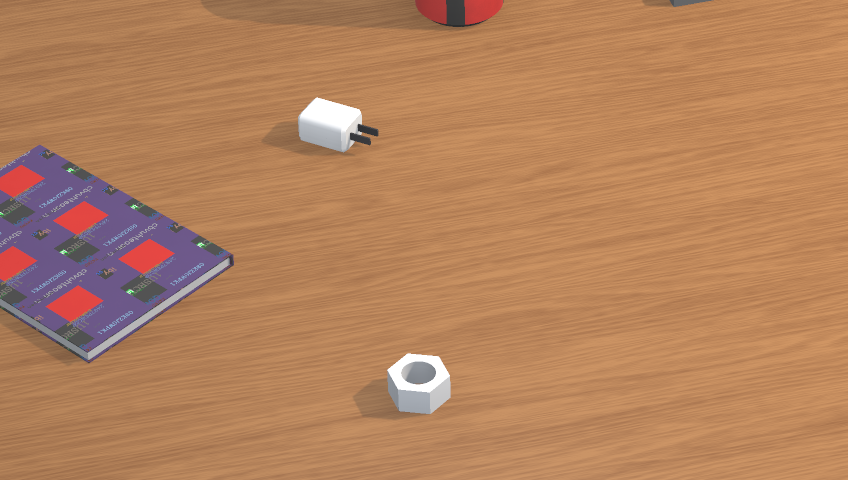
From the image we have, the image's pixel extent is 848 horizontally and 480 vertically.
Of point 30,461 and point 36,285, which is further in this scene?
point 36,285

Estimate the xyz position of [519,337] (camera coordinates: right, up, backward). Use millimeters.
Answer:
(68, -70, -1938)

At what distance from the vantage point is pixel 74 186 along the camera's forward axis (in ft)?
6.804

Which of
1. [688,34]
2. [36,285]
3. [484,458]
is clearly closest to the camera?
[484,458]

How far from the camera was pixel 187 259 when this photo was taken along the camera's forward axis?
78.74 inches

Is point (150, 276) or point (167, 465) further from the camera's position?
point (150, 276)

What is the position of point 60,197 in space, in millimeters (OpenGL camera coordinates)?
(-278, 32, -2063)

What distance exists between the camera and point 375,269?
200.3 centimetres

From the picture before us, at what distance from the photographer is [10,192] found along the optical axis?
2.070m

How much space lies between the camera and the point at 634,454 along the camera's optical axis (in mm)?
1839

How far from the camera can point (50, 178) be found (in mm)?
2083

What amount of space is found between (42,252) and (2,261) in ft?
0.099

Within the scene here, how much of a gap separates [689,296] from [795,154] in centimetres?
19.6

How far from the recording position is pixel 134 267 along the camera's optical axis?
78.51 inches

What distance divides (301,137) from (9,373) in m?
0.335

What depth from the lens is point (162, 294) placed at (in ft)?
6.459

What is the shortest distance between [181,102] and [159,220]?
169 millimetres
